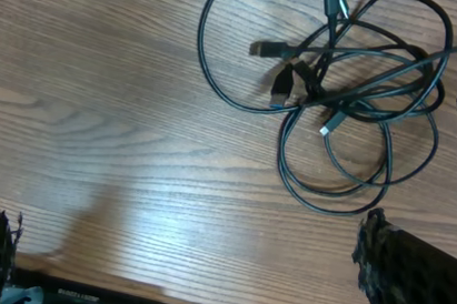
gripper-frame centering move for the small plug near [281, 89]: 0.083 m right / 0.058 m down
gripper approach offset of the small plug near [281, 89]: 0.232 m
